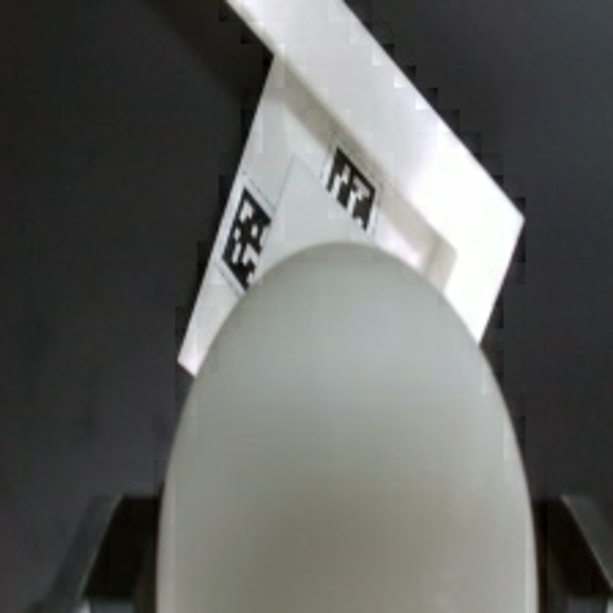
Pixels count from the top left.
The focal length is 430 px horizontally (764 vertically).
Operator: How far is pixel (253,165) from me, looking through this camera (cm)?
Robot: Approx. 18.3 cm.
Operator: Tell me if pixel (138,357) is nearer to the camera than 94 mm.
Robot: No.
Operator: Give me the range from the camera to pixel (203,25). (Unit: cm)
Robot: Approx. 18.6 cm.
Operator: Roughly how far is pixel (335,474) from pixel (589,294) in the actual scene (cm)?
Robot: Approx. 20.2 cm.
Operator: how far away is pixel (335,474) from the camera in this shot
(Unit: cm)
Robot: Approx. 6.5 cm.
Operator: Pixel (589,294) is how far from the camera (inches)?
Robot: Approx. 8.5 in.
